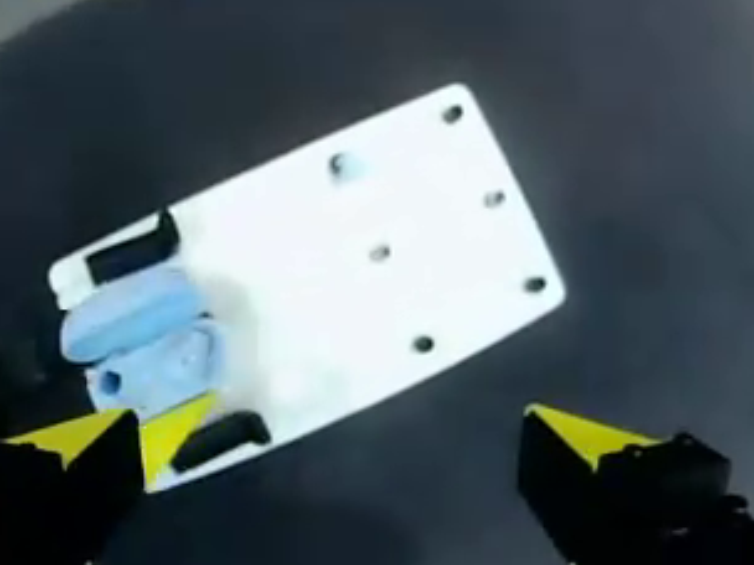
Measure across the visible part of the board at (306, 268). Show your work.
Physical size: about 15.7 cm
Edge pixels: (261, 167), (368, 404)
Size in the image = sqrt((368 - 261)^2 + (404 - 167)^2) = 260 px
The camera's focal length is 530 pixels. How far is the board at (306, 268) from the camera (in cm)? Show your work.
Distance = focal length * physical size / size in the image = 530 * 15.7 / 260 = 32.0 cm
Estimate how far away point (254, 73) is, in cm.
32.9
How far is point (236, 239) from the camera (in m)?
0.307
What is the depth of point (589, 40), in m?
0.348
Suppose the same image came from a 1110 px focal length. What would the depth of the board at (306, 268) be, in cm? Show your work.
Distance = focal length * physical size / size in the image = 1110 * 15.7 / 260 = 67.0 cm
